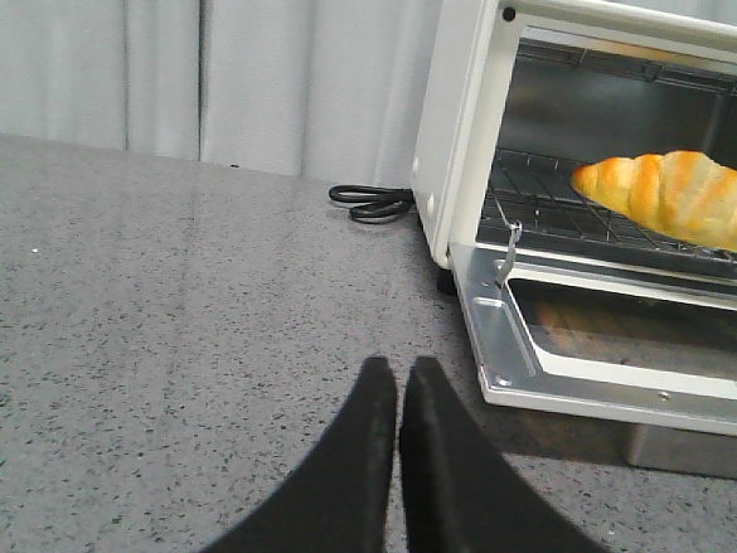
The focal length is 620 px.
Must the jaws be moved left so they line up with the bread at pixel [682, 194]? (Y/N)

N.

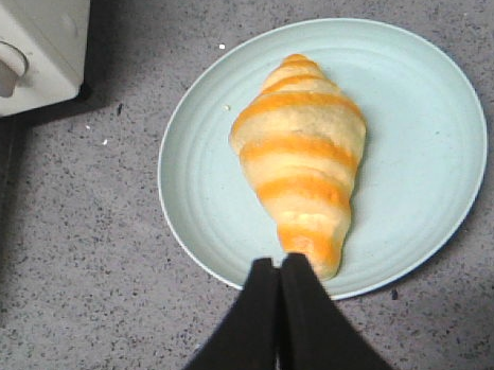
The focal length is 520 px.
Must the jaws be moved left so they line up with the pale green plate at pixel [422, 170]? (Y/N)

N.

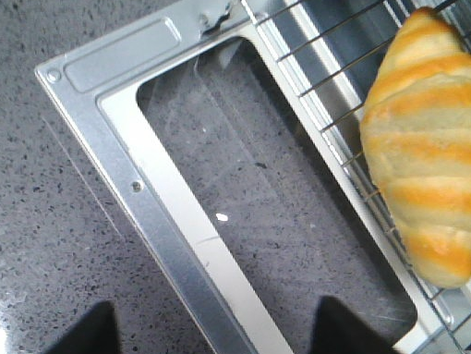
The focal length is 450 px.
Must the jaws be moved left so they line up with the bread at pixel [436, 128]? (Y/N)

N.

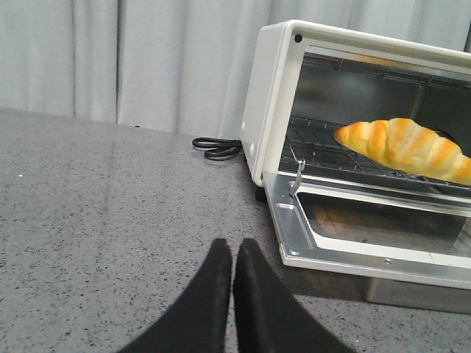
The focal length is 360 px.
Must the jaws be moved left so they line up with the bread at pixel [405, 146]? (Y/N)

N.

